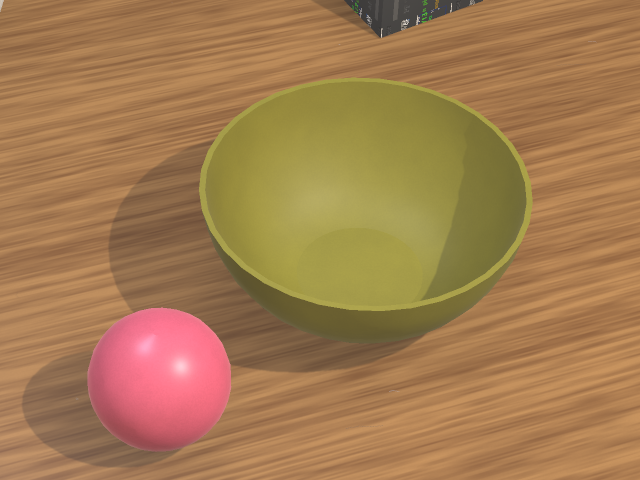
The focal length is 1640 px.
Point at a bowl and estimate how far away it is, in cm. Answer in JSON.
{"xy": [364, 207], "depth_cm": 88.2}
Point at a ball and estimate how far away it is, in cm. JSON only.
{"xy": [159, 379], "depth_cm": 72.9}
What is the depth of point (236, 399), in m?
0.80
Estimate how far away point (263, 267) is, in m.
0.84
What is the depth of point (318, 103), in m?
0.87
